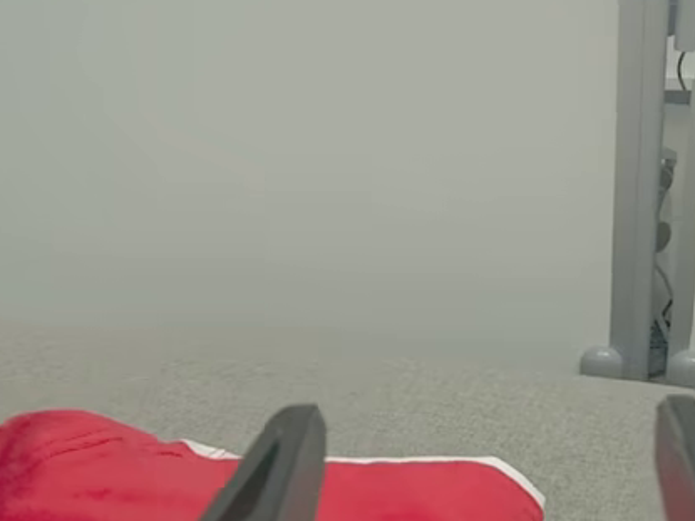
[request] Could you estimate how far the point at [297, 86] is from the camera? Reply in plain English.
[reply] Relative to the camera, the point at [297, 86] sits at a depth of 74.2 cm.
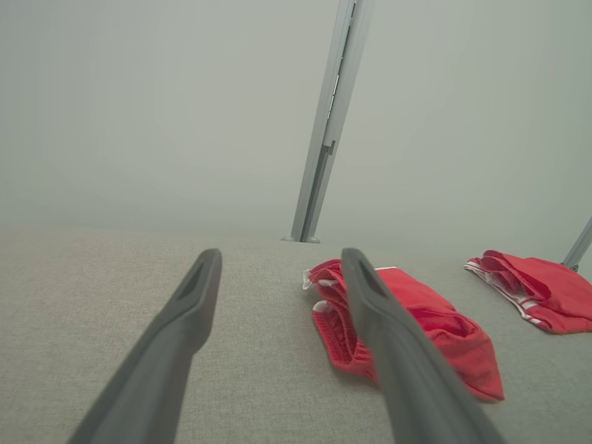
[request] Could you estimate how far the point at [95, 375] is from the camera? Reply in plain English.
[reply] Relative to the camera, the point at [95, 375] sits at a depth of 21.0 cm.
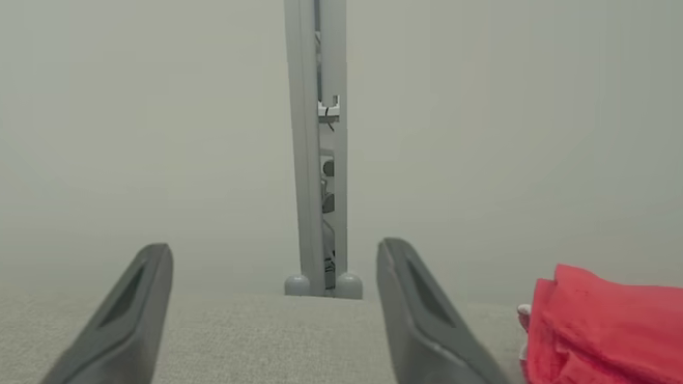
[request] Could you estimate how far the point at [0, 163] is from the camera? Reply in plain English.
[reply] Relative to the camera, the point at [0, 163] sits at a depth of 73.5 cm.
